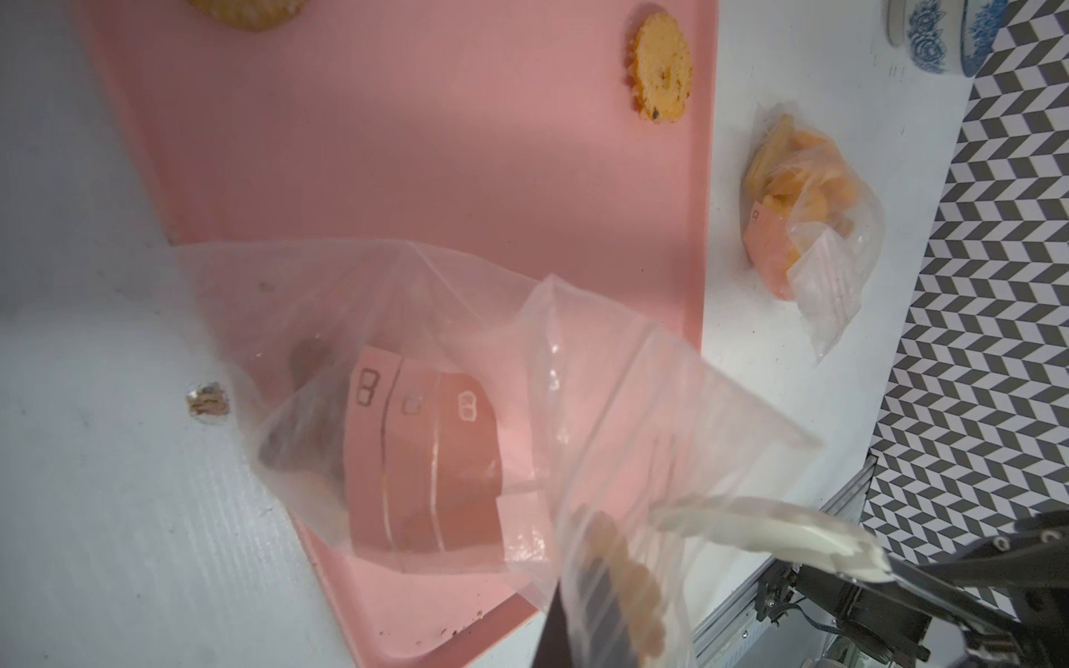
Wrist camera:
If you measured the bag at x=814, y=214 with a tape, what would you get along its longest side?
A: 11 cm B: 103 cm C: 49 cm D: 23 cm
A
How far is the pink rectangular plastic tray from me, looking through this camera?
A: 14 cm B: 7 cm
A
What's the camera's distance to the bag at x=814, y=214?
A: 12 cm B: 23 cm
B
